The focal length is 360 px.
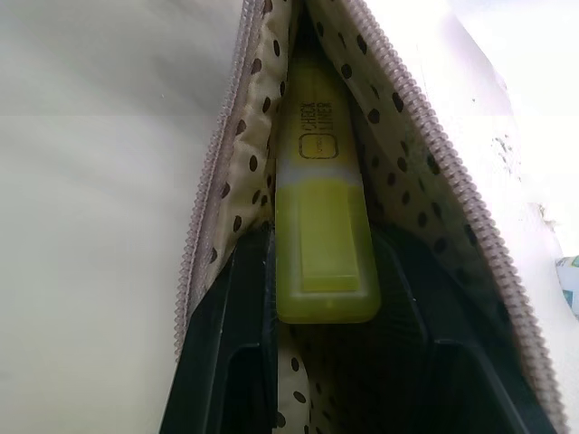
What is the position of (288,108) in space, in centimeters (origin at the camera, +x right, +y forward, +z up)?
(0.1, 10.8, 3.2)

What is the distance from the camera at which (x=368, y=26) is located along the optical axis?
78 millimetres

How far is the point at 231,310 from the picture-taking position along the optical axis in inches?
2.54

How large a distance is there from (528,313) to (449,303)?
13mm

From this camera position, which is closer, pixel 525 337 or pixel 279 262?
pixel 525 337

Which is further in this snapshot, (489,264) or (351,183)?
(351,183)

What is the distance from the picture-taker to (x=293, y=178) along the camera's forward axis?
0.10 m

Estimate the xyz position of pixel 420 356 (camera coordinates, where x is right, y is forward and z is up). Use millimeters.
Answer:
(24, 62, -25)

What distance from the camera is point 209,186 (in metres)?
0.08

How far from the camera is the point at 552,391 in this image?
58 mm

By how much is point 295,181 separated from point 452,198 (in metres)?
0.04

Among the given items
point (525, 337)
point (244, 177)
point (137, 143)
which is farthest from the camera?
point (137, 143)

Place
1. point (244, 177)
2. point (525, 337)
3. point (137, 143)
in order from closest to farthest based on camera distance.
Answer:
point (525, 337) < point (244, 177) < point (137, 143)

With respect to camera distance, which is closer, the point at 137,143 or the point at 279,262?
the point at 279,262

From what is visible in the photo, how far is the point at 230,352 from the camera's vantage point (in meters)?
0.06

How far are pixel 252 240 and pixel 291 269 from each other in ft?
0.04

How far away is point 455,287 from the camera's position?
0.07m

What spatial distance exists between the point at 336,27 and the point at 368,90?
1.8 centimetres

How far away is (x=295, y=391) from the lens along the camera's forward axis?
3.71 inches

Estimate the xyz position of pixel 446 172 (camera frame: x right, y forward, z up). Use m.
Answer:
(0.032, 0.070, 0.009)

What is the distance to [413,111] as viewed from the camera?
0.07 meters

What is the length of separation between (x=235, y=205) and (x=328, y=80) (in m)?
0.06
